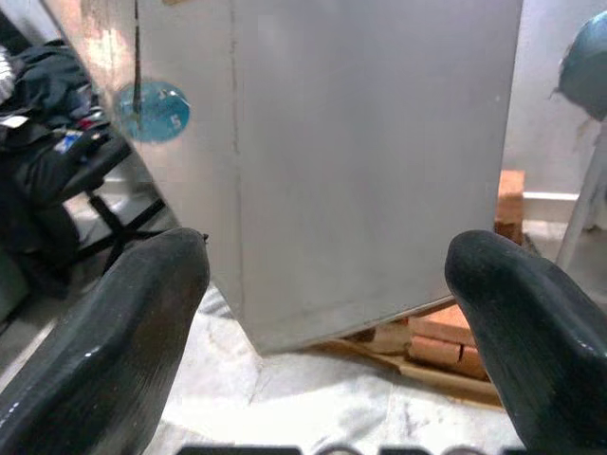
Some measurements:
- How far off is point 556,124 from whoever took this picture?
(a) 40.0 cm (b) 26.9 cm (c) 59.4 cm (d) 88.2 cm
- (d) 88.2 cm
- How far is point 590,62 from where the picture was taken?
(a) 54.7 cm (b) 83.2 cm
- (a) 54.7 cm
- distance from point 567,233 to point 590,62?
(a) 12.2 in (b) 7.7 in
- (a) 12.2 in
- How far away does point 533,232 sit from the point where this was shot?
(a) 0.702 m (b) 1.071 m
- (b) 1.071 m
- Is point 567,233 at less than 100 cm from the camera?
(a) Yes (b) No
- (a) Yes
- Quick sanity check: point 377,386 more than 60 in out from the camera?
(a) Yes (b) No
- (b) No
